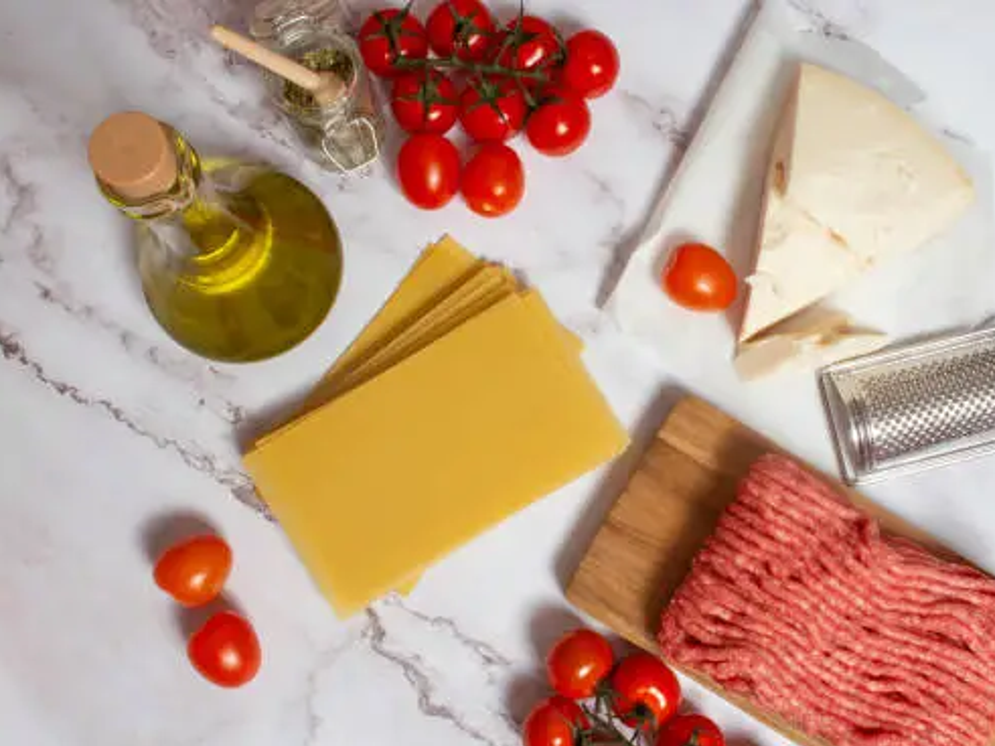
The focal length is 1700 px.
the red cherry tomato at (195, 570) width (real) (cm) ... 3.1
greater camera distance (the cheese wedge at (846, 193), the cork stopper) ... cheese wedge
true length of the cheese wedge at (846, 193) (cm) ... 13.4
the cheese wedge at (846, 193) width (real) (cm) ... 8.5
